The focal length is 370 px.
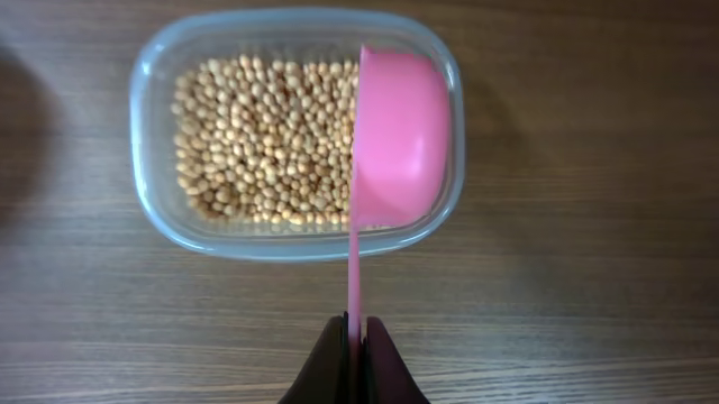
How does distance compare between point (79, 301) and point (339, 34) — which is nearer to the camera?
point (339, 34)

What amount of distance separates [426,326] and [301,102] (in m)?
0.173

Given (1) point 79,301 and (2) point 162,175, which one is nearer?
(2) point 162,175

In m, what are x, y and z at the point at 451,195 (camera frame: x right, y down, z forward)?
(0.048, -0.003, 0.183)

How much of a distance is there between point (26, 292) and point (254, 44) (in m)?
0.220

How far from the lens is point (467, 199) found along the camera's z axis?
25.7 cm

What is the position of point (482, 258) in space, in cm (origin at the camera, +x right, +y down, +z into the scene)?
(9.0, 4.1, 25.9)

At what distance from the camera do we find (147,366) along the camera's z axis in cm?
24.2

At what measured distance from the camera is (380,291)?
0.254m

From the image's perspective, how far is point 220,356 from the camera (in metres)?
0.246

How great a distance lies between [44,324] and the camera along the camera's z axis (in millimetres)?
237

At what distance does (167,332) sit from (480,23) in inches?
11.93

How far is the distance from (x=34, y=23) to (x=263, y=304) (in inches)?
9.24

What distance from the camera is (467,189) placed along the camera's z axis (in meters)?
0.257

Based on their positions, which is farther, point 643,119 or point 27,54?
point 643,119

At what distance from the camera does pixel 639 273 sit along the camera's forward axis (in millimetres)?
269

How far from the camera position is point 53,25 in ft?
0.764
